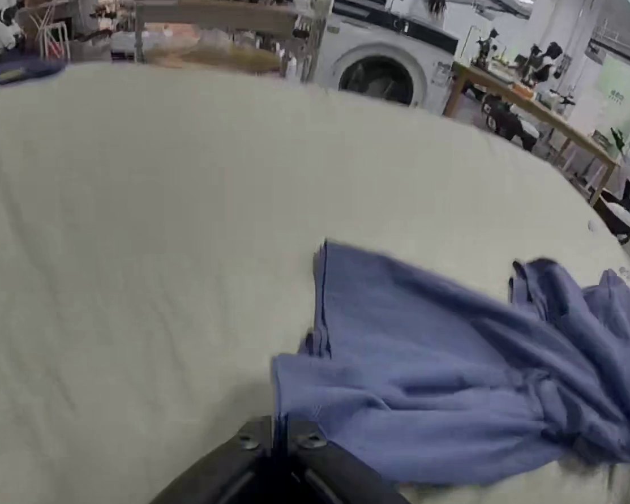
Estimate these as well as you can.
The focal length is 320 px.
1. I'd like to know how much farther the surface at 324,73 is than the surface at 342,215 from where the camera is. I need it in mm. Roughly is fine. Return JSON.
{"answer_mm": 875}
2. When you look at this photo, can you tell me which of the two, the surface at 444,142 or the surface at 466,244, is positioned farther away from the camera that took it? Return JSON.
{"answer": "surface at 444,142"}
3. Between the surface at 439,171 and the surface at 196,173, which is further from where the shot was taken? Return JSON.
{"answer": "surface at 439,171"}
